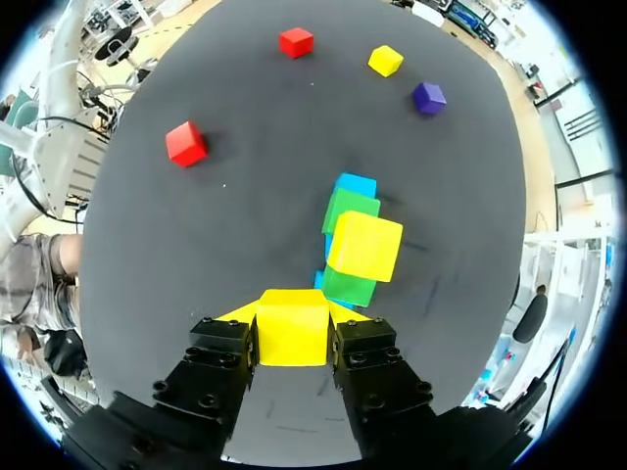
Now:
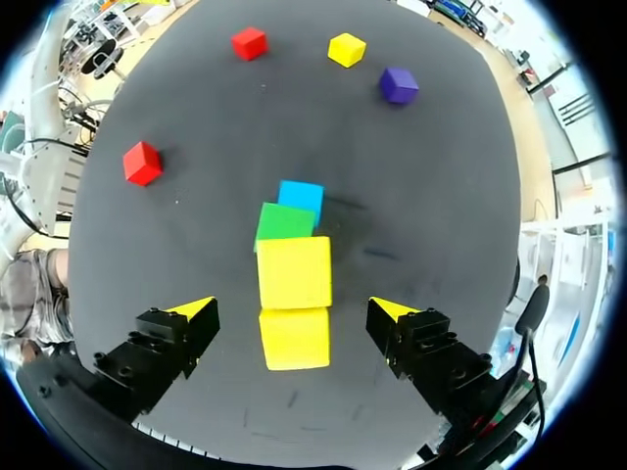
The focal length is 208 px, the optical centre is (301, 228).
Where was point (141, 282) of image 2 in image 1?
[173, 266]
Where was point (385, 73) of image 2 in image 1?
[420, 87]
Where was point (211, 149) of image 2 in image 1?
[261, 137]
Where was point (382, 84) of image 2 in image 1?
[415, 96]
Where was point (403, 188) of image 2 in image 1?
[432, 189]
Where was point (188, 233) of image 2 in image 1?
[234, 217]
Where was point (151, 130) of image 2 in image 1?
[193, 113]
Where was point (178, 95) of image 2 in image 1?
[222, 83]
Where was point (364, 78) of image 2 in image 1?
[399, 88]
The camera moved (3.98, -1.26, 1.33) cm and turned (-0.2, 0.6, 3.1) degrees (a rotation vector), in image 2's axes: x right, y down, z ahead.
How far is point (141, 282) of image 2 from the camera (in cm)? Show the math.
Match in image 1: (173, 266)
Lens distortion: too large to triangulate
Estimated depth ≈ 16.8 cm
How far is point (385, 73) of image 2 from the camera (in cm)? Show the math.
Match in image 1: (420, 87)
Lens distortion: too large to triangulate
Estimated depth ≈ 16.4 cm
